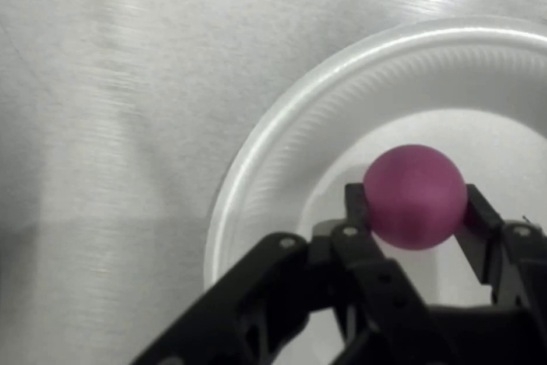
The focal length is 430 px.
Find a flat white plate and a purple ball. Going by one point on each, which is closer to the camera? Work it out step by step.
Flat white plate: at (496, 30), depth ≈ 17.6 cm
Purple ball: at (415, 196), depth ≈ 14.6 cm
Depths: 14.6 < 17.6
Answer: purple ball
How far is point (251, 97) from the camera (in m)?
0.196
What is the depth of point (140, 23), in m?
0.190
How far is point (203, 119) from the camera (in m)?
0.196
